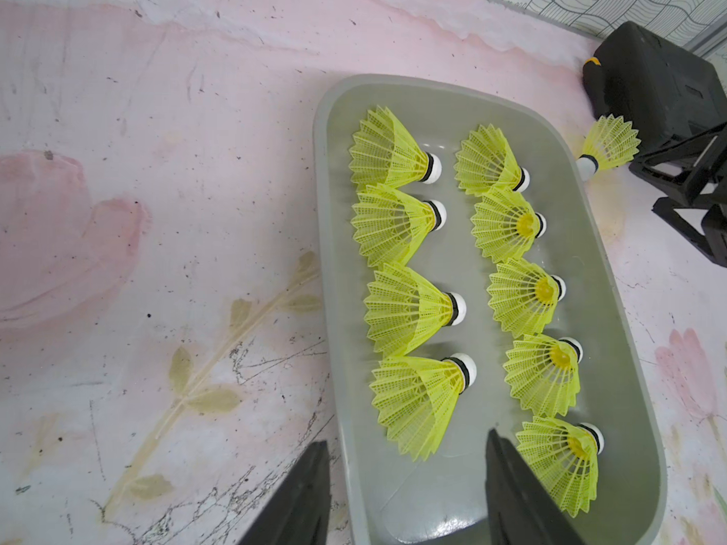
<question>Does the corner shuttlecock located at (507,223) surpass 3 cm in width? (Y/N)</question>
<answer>Y</answer>
